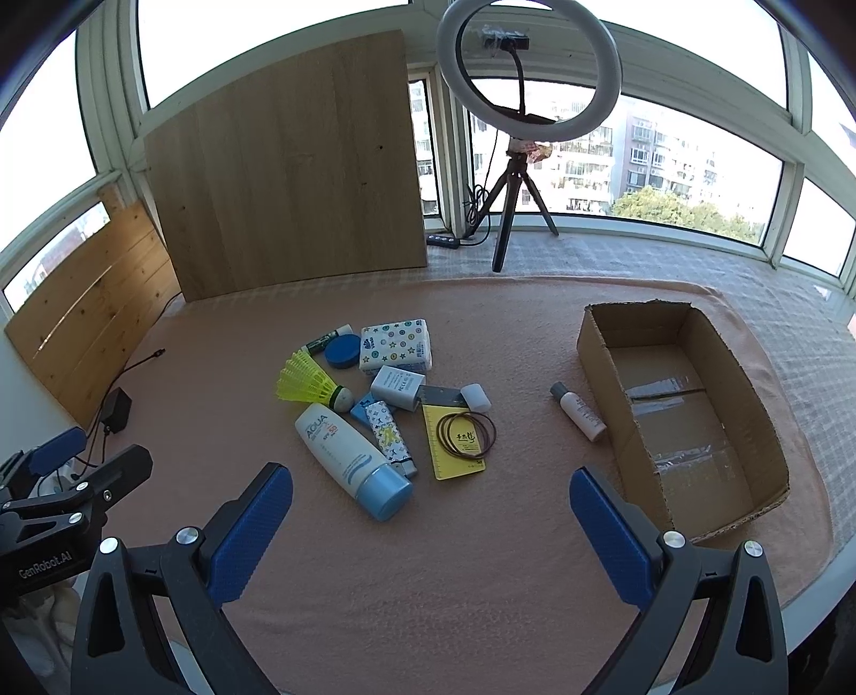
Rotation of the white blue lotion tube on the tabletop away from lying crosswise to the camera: 43 deg
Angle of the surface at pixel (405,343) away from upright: 74 deg
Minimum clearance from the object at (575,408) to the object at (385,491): 0.162 m
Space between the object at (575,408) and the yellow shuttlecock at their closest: 0.204 m
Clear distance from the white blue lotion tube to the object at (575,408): 0.163 m
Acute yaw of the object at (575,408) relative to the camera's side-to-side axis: 64 deg
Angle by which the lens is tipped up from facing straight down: 46 deg
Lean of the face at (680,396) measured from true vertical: 88 deg
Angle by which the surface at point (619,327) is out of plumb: 9 deg
